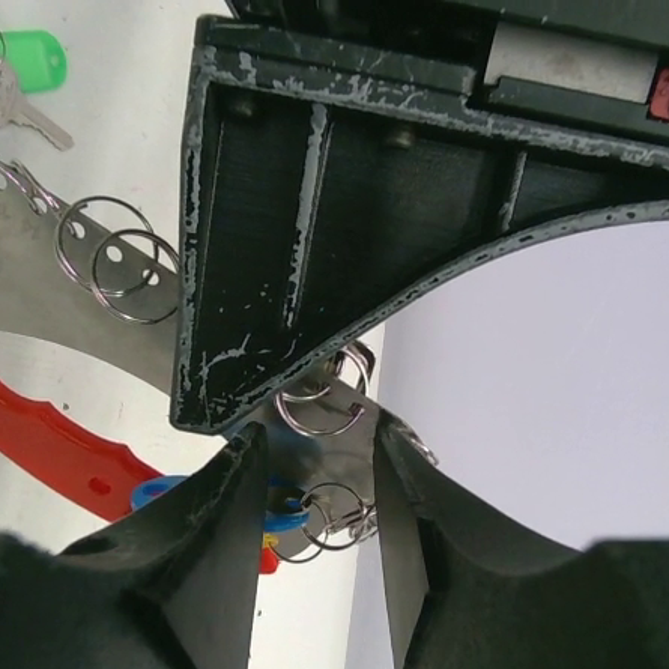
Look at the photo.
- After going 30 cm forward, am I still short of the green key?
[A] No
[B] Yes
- A
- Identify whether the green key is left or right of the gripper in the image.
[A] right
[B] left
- B
